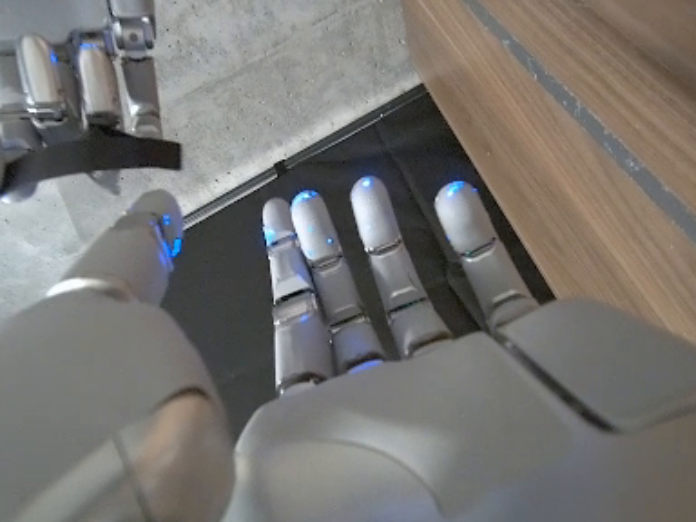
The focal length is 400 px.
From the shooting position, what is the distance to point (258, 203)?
84.5 centimetres

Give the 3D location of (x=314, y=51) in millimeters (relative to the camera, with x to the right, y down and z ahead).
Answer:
(-66, -356, 749)

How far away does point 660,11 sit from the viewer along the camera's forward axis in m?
0.237

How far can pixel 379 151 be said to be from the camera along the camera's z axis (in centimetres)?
80.5

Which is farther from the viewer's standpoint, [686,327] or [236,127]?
[236,127]

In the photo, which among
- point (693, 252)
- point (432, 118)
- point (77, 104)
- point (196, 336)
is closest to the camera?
point (77, 104)

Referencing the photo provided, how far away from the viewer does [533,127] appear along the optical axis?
0.424 metres

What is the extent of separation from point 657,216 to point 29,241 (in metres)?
1.115

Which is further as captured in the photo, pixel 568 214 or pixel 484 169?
pixel 484 169

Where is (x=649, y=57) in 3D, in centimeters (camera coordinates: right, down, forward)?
(17.1, -10.8, 25.5)

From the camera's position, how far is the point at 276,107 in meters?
0.805

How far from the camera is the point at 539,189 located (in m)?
0.465

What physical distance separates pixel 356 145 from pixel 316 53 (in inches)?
6.97

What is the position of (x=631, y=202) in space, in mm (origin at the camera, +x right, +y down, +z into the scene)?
(203, -39, 320)

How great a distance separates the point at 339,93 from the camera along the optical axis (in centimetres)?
82.3

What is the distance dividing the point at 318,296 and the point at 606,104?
11.16 inches

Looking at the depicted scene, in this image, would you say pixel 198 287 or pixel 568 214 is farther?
pixel 198 287

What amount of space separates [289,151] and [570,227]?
60.7 centimetres

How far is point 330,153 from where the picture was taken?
0.846 metres

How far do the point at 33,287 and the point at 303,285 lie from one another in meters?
1.166

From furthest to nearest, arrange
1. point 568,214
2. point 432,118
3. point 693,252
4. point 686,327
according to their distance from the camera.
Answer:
1. point 432,118
2. point 568,214
3. point 686,327
4. point 693,252

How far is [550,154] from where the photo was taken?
1.357 feet

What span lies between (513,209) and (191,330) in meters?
0.570
